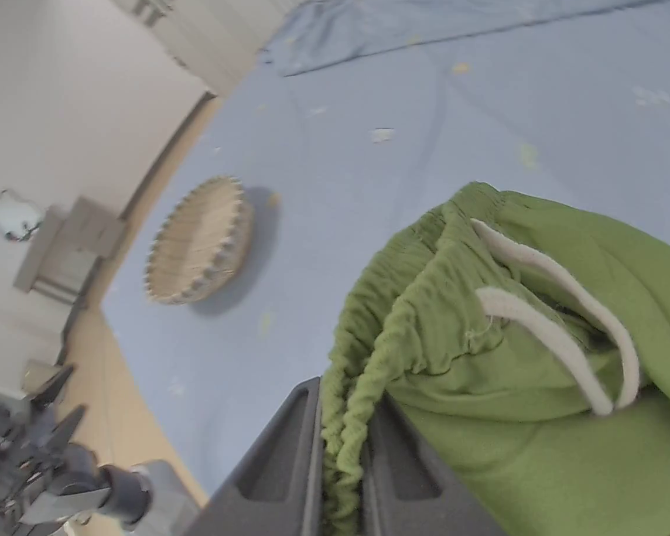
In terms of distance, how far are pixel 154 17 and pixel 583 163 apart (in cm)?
233.0

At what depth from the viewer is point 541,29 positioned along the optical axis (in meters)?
0.357

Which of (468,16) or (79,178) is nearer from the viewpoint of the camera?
(468,16)

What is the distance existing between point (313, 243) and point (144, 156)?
3400 millimetres

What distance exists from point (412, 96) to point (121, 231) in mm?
3524

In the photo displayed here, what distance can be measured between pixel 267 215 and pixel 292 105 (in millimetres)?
350

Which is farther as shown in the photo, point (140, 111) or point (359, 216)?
point (140, 111)

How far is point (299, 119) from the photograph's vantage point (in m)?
0.657

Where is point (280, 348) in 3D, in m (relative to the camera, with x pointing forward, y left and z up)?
(0.421, 0.075, -0.113)

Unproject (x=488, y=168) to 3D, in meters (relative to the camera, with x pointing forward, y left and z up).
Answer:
(0.341, -0.192, 0.120)

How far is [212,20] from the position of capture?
1296mm

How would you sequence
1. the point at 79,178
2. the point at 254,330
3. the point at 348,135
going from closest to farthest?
the point at 254,330
the point at 348,135
the point at 79,178

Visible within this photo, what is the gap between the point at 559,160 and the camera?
0.288 m

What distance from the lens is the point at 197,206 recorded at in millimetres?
650

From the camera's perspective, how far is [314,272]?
0.439m

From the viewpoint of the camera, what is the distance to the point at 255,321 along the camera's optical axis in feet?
1.547

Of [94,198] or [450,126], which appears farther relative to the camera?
[94,198]

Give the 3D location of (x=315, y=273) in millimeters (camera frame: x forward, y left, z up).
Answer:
(437, 27, -8)

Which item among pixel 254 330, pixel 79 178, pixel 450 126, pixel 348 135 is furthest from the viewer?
pixel 79 178

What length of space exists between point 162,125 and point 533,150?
3.502 metres

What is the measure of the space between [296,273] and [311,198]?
0.454ft

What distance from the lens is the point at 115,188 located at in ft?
9.246

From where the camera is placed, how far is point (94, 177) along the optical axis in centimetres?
262.2
